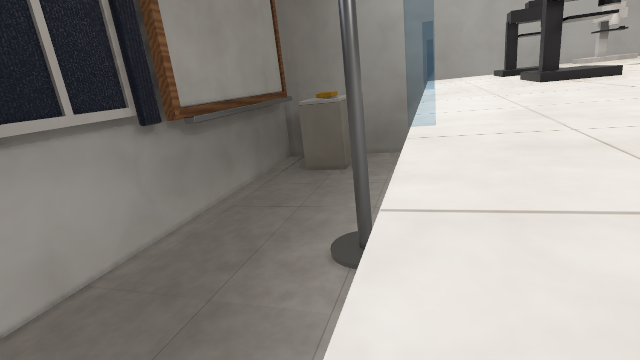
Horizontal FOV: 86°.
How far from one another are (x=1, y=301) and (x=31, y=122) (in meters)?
0.80

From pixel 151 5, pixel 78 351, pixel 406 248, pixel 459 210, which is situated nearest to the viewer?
pixel 406 248

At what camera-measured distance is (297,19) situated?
4.05 meters

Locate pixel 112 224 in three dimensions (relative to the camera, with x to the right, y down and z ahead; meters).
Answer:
(-1.229, 0.264, 2.046)

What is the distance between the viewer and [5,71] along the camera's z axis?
1.45m

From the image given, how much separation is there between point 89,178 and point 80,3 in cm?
90.6

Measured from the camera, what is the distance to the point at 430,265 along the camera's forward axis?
0.19 meters

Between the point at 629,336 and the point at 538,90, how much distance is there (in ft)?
3.68

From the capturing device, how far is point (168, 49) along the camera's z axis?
2.28m

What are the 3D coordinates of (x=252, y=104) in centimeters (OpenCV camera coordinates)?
(-60.9, -68.1, 311.4)

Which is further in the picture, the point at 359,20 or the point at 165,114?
the point at 359,20

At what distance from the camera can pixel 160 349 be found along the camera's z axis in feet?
4.40

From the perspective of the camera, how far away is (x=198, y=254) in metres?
2.10

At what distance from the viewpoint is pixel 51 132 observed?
68.04 inches

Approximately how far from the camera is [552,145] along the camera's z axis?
0.40 metres

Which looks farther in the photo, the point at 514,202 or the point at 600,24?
the point at 600,24

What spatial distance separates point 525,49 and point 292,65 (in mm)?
2521

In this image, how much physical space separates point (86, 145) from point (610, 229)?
224.7 cm

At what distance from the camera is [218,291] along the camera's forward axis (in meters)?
1.69

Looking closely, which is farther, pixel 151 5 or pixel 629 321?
pixel 151 5

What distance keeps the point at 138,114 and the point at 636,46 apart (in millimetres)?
4266

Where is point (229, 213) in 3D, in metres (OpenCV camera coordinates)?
(-0.718, 0.266, 2.738)

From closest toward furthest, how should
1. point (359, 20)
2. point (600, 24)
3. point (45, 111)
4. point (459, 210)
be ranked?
point (459, 210) → point (45, 111) → point (600, 24) → point (359, 20)
